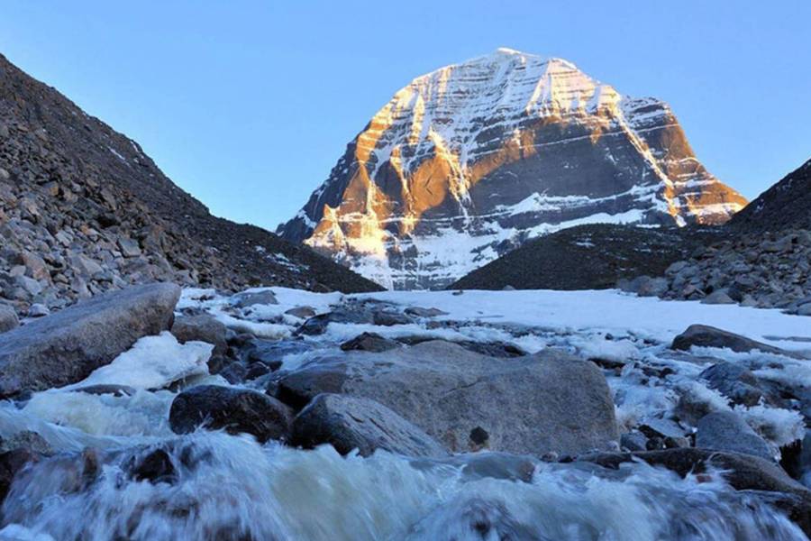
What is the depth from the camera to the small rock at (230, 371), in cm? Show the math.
Edge pixels: (218, 373), (246, 373)
Physical size parallel to the image plane ≈ 28.3 cm
Apparent size = 246 - 218 = 28 px
Focal length ≈ 660 px
Distance = focal length · physical size / apparent size = 660 · 28.3 / 28 = 667.1 cm
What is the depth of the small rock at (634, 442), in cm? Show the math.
Edge pixels: (620, 441), (648, 441)
Physical size parallel to the image plane ≈ 20.9 cm
Apparent size = 648 - 620 = 28 px
Distance = focal length · physical size / apparent size = 660 · 20.9 / 28 = 492.6 cm
